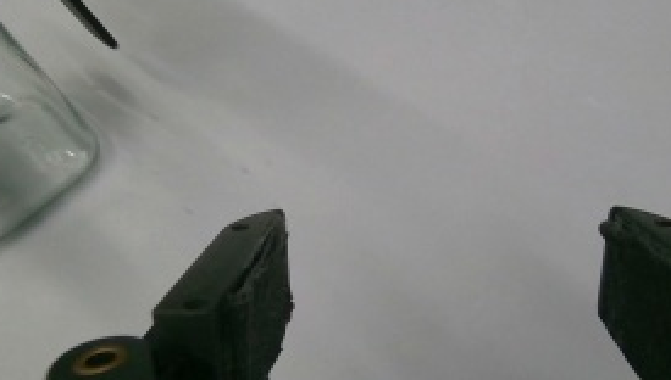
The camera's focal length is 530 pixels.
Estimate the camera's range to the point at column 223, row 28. 27.3 centimeters
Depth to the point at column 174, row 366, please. 7.0 centimeters
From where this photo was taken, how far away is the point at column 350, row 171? 21.7 centimeters
